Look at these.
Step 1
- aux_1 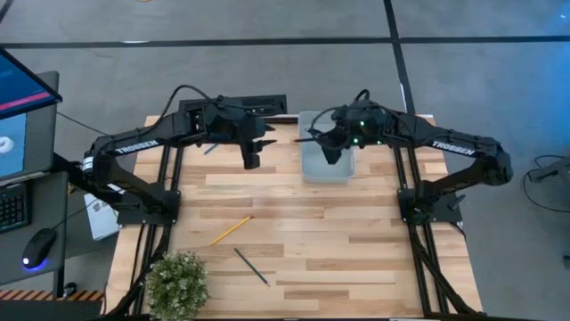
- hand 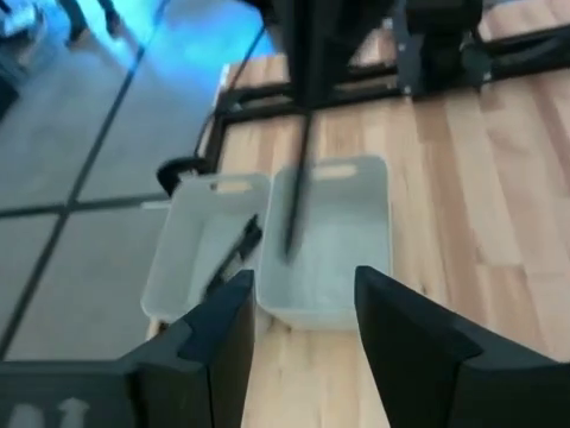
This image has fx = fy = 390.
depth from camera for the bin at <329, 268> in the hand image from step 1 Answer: 18.9 inches
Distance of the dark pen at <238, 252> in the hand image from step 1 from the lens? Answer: 20.4 inches
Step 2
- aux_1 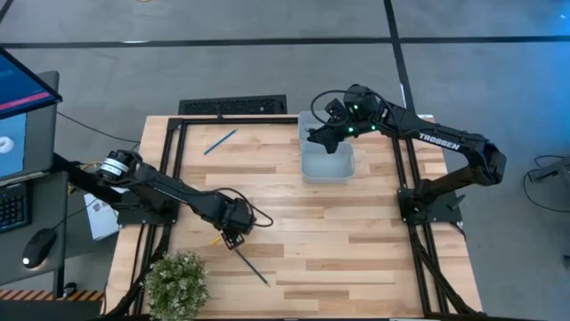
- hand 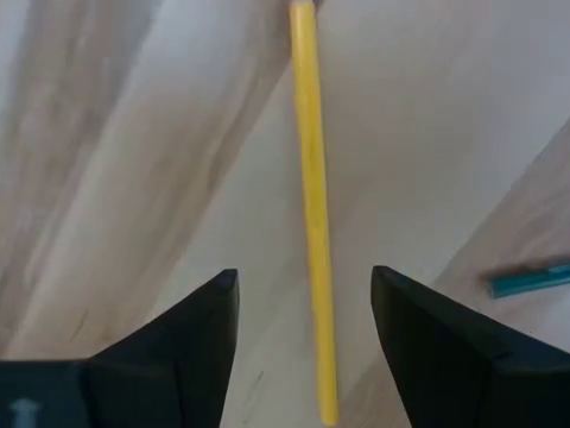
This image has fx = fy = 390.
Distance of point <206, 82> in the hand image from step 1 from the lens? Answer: 93.4 inches
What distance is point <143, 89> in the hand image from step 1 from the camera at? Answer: 100.8 inches
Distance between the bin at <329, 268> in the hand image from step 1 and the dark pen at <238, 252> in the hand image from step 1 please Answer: 5.0 inches
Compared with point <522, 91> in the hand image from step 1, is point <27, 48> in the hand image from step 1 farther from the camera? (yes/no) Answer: Yes
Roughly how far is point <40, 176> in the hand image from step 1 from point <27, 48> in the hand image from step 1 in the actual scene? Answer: 75.3 inches
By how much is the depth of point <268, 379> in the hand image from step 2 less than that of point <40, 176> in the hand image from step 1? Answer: 85.7 inches
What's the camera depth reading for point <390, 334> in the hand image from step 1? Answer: 3.3 inches
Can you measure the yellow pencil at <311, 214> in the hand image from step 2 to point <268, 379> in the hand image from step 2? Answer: 3.2 inches
